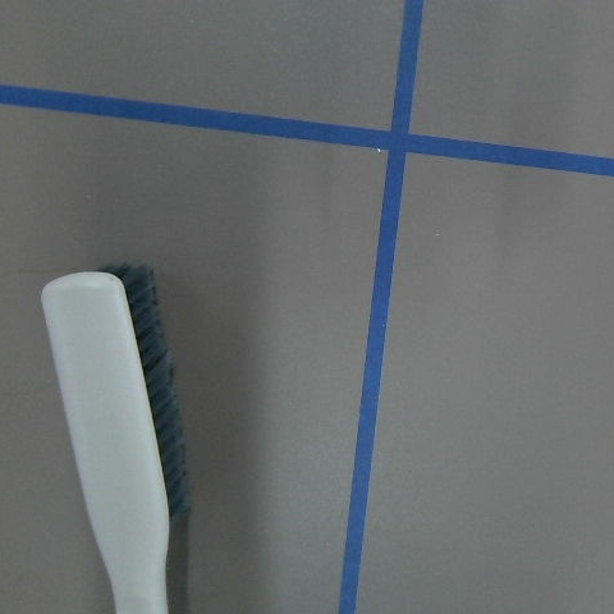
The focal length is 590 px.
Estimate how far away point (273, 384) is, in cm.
33.6
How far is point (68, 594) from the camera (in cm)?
34.1
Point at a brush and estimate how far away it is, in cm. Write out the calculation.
Position in the image: (111, 357)
Endpoints: (74, 452), (181, 430)
Apparent span = √((181 - 74)² + (452 - 430)²) = 109 px
Real span ≈ 5.7 cm
Distance = focal length · real span / apparent span = 590 · 5.7 / 109 = 30.9 cm
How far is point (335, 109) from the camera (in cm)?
32.2
